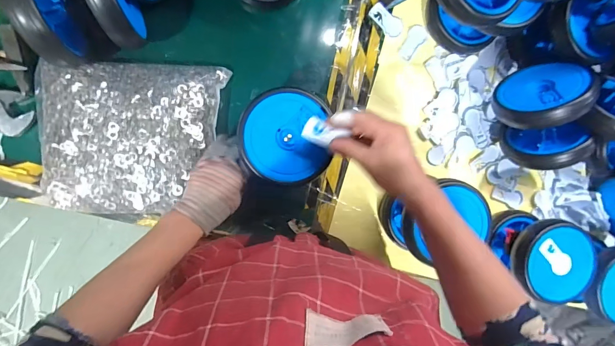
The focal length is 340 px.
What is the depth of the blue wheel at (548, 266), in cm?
53.6
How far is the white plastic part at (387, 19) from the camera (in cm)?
57.0
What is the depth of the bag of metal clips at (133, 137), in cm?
50.4
